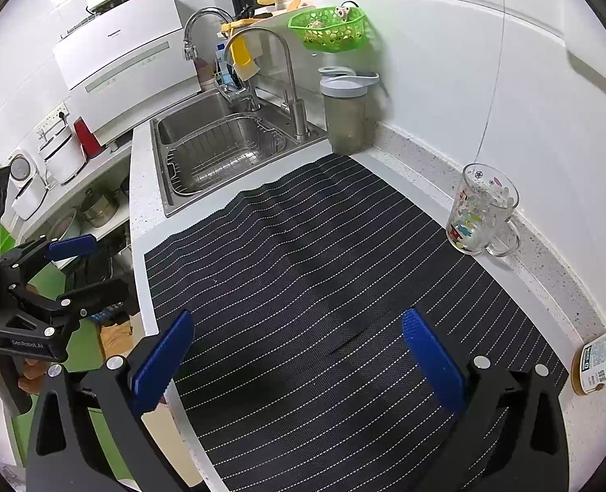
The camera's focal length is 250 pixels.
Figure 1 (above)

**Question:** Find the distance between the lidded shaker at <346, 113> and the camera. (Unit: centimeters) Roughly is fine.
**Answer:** 40 cm.

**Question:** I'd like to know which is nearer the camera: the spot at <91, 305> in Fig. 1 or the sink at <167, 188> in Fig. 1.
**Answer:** The spot at <91, 305> in Fig. 1.

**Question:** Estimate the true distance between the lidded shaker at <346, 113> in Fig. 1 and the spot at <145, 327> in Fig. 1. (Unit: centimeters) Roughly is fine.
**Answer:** 49 cm.

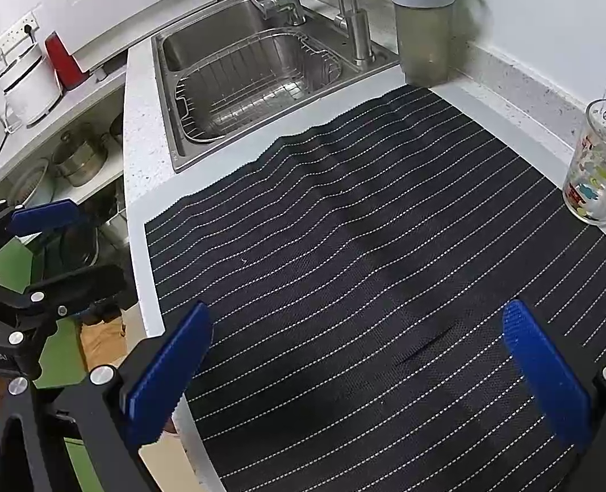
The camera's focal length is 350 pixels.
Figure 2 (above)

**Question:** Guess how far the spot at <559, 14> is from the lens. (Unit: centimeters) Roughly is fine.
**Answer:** 24 cm.

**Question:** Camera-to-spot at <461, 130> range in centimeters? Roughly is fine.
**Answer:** 38 cm.

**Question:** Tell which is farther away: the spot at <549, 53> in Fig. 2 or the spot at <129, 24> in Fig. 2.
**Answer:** The spot at <129, 24> in Fig. 2.

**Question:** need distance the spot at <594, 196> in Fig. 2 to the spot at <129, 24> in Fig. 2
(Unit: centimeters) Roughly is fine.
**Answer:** 122 cm.

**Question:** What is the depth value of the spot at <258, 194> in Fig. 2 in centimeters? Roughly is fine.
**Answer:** 41 cm.

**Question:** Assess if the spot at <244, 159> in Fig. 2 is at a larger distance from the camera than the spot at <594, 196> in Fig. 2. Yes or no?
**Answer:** Yes.

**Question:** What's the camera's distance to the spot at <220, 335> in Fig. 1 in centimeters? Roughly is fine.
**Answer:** 29 cm.

